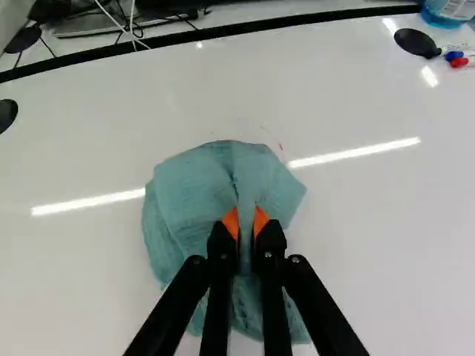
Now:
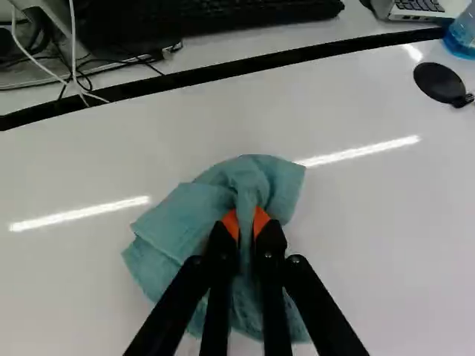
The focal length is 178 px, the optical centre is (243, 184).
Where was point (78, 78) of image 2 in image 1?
[133, 28]
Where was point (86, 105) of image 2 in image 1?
[134, 50]
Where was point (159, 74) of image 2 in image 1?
[194, 29]
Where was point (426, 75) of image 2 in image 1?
[404, 36]
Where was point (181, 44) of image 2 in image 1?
[211, 8]
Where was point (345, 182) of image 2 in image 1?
[337, 102]
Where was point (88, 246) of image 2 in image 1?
[143, 136]
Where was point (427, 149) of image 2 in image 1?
[401, 84]
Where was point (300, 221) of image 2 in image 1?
[302, 126]
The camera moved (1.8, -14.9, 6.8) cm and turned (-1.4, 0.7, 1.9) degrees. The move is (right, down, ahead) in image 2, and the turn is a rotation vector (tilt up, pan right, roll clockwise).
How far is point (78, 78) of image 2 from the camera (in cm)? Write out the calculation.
Same point in image 1: (133, 28)
Lens distortion: too large to triangulate
Estimated depth ≈ 27.0 cm
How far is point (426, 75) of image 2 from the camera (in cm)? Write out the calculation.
Same point in image 1: (404, 36)
Lens distortion: too large to triangulate
Estimated depth ≈ 28.1 cm
